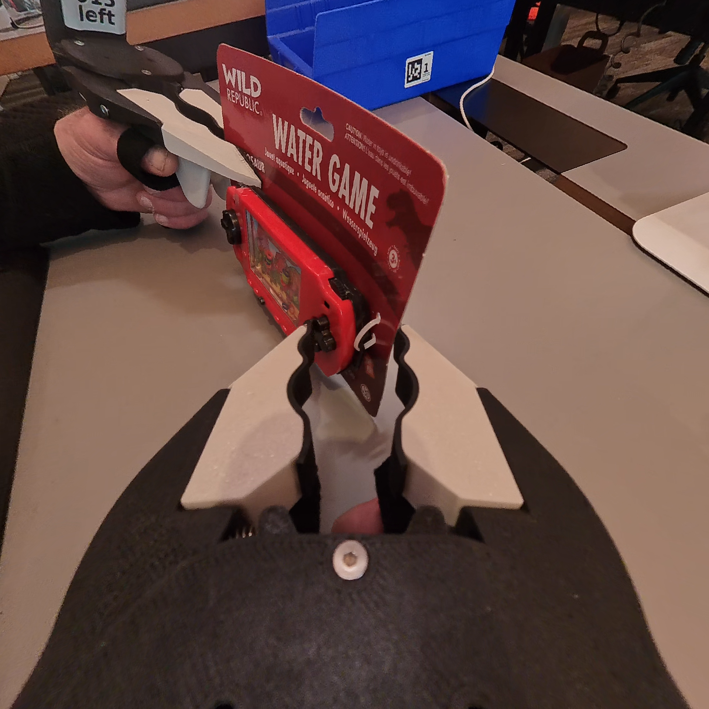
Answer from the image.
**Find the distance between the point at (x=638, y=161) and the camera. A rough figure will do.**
approx. 12 in

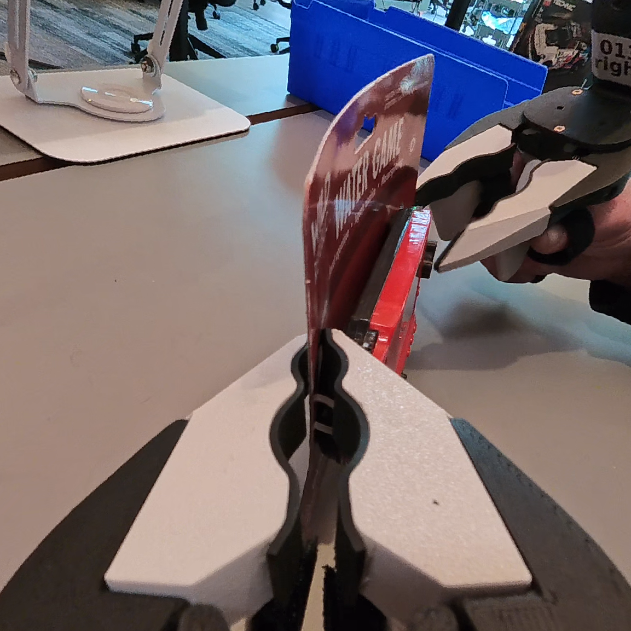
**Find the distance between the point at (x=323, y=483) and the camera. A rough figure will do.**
approx. 8 in

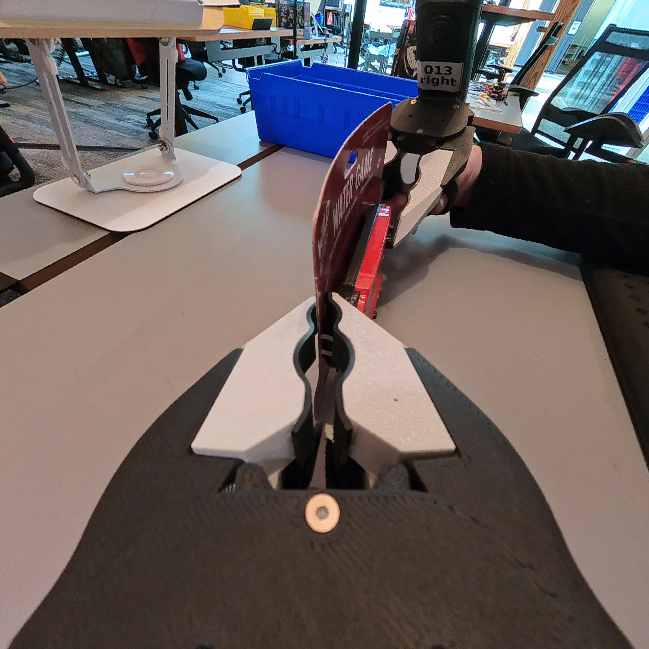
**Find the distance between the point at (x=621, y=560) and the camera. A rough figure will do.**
approx. 6 in

